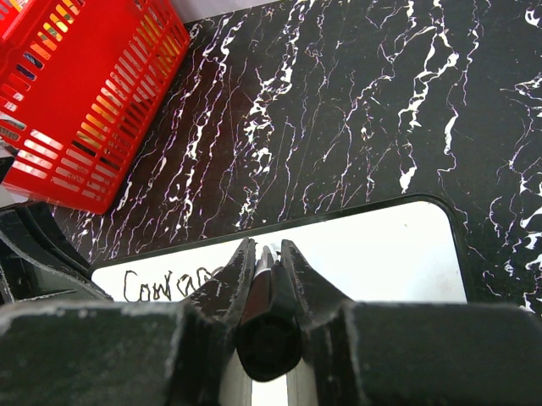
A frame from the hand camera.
In the real scene, point <467, 268> and point <95, 268> are separated by 28 centimetres, point to point.
Point <34, 46> has a depth from the camera of 41 centimetres.
In camera coordinates, point <131, 215> has a depth of 51 centimetres.
Between point <435, 43> and point <467, 268>, the one that lies farther from the camera is point <435, 43>.
Point <366, 228> and point <95, 268> differ in depth, and the closer of them is point <366, 228>.
The Euclidean distance from point <131, 215> to point <366, 228> measures 42 centimetres.
In camera coordinates, point <2, 231> has a depth of 27 centimetres.
Measured in 3D, the distance from point <34, 46> to point <2, 231> is 27 centimetres.
